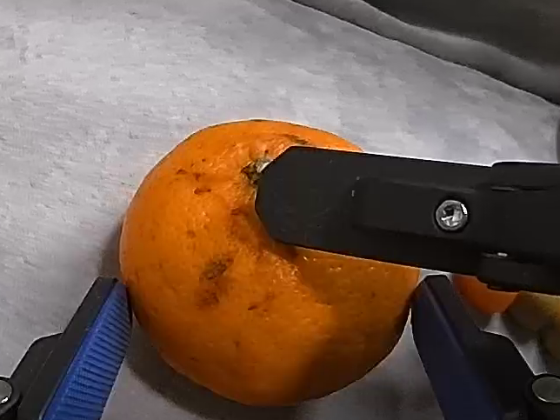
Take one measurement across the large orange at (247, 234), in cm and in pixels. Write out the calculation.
Physical span ≈ 6.5 cm
Edges: (197, 133), (326, 393)
Span in pixels = √((326 − 197)² + (393 − 133)²) = 290 px
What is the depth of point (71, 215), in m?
0.142
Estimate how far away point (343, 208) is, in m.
0.093
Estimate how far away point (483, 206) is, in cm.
7.5
